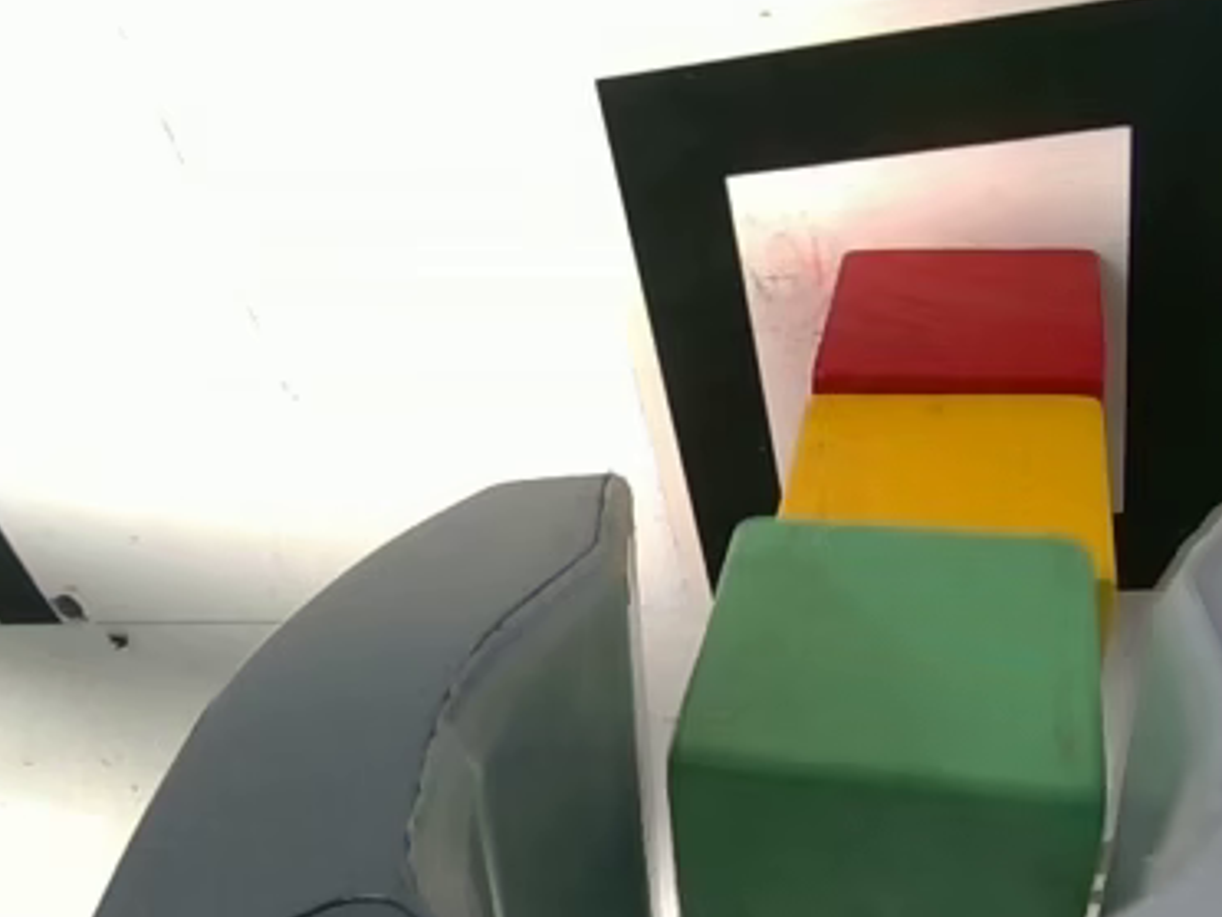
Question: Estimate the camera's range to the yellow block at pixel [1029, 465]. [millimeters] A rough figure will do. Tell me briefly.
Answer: Close to 160 millimeters.

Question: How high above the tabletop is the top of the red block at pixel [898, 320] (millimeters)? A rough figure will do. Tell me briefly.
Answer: Its top is 40 millimeters up.

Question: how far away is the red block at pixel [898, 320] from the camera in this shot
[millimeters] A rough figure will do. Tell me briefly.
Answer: Roughly 188 millimeters.

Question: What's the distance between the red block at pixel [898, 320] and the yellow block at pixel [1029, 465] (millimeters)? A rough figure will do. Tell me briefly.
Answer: I get 39 millimeters.

